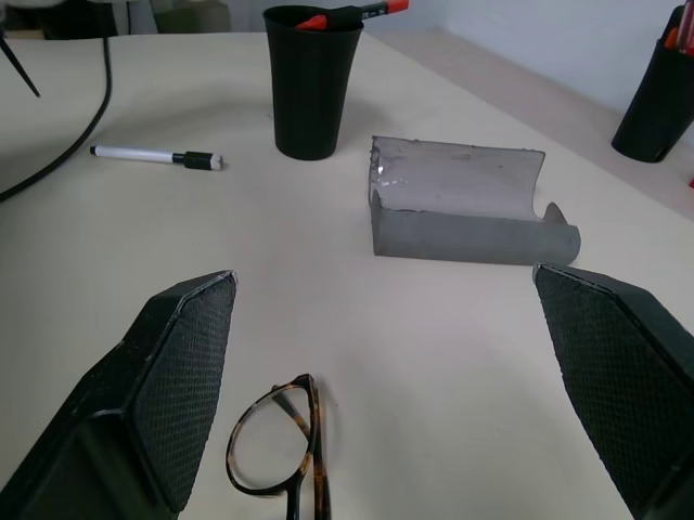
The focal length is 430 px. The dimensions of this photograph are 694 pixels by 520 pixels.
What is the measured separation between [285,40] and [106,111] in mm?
227

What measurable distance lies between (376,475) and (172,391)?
6.25 inches

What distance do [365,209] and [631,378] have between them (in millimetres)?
299

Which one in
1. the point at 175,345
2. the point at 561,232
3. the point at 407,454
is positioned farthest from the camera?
the point at 561,232

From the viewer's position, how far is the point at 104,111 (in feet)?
1.398

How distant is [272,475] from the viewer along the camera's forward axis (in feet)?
0.633

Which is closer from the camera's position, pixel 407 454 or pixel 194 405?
pixel 194 405

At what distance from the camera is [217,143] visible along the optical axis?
1.345 feet

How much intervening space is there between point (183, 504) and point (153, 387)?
24mm

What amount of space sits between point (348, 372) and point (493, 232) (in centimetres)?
15.3

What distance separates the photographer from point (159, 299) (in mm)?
74

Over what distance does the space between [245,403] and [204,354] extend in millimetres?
150

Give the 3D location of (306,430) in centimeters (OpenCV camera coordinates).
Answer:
(-1.8, 8.3, 20.9)

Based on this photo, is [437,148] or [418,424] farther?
[437,148]

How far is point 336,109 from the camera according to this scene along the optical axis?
0.382 metres

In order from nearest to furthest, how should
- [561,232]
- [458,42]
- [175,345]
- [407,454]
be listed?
[175,345]
[407,454]
[561,232]
[458,42]

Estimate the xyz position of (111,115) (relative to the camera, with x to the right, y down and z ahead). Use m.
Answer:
(-0.234, -0.147, 0.425)

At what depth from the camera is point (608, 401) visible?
0.073m

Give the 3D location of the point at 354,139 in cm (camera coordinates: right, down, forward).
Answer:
(1.1, -12.8, 44.8)

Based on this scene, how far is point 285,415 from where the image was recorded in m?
0.215

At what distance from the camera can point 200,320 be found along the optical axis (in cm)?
7.8

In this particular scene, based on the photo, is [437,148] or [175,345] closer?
[175,345]

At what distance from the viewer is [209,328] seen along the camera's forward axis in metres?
0.083
